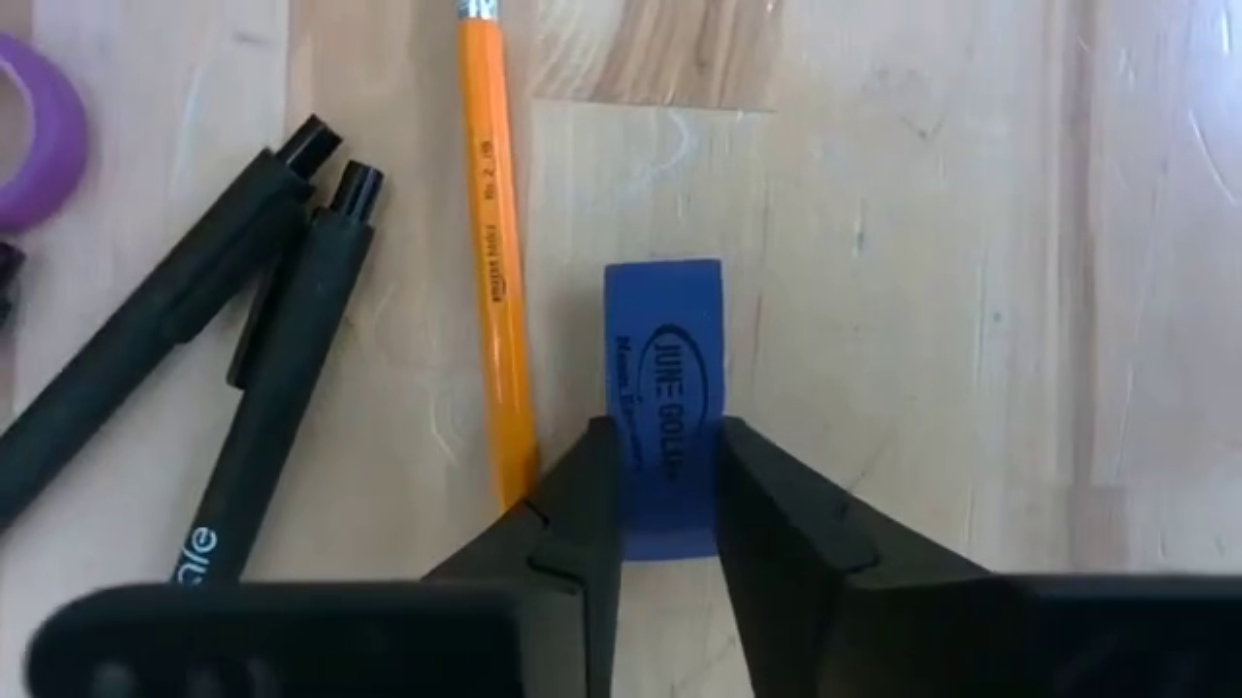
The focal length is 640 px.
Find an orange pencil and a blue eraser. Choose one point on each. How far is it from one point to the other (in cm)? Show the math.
Orange pencil: at (495, 254), depth ≈ 10.2 cm
Blue eraser: at (664, 369), depth ≈ 9.9 cm
Gap in the image plane ≈ 3.2 cm
Depth gap = 10.2 − 9.9 = 0.3 cm
Distance = √(gap in the image plane² + depth gap²) = √(3.2² + 0.3²) = 3.2 cm
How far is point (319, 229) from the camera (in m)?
0.100
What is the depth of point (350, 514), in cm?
10.7
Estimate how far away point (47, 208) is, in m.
0.102
